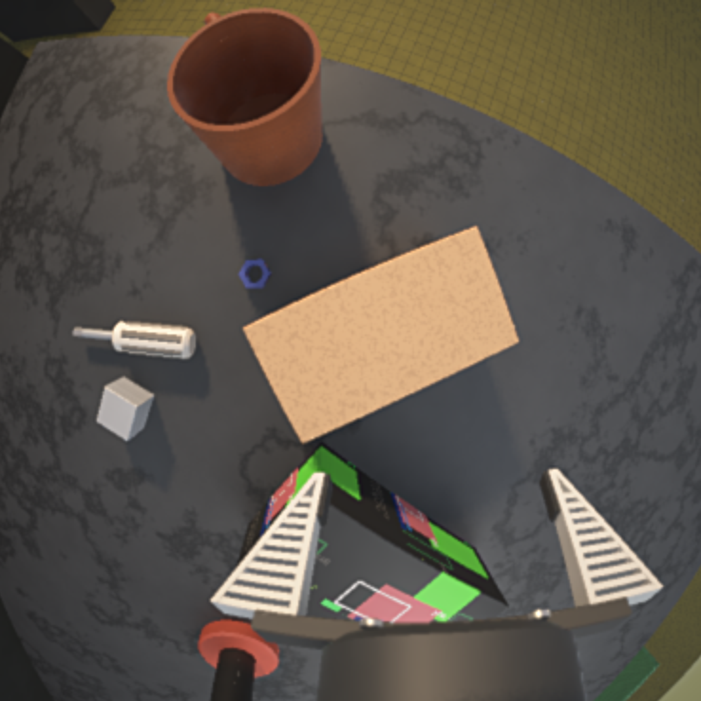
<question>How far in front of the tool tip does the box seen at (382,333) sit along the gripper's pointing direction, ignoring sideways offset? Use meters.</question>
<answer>0.10 meters more.</answer>
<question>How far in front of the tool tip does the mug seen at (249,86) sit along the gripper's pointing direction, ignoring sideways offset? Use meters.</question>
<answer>0.19 meters more.</answer>
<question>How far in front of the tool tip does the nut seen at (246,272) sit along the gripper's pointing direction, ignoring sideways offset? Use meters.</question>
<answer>0.16 meters more.</answer>
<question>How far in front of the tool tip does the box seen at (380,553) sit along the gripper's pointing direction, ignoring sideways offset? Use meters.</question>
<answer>0.04 meters more.</answer>
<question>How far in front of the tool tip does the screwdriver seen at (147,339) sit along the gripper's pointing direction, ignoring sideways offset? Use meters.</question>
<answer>0.11 meters more.</answer>
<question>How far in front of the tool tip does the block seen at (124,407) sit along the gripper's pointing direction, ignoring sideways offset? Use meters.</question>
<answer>0.09 meters more.</answer>
